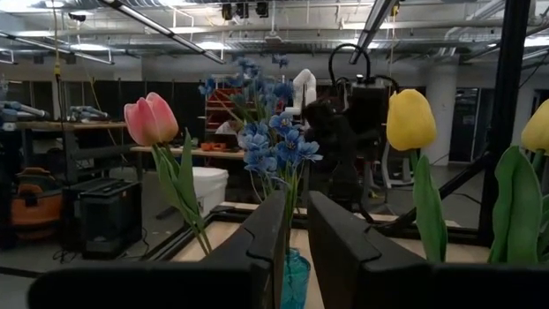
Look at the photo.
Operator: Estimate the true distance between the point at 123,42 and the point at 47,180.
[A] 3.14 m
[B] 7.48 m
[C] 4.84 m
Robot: A
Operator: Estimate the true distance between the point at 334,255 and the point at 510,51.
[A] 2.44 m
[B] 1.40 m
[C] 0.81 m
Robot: C
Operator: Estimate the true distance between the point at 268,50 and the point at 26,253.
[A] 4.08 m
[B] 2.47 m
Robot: A
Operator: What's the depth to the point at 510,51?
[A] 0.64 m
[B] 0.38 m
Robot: A
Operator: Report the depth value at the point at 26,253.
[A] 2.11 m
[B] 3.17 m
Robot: A
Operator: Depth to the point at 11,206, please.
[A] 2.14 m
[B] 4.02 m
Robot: A
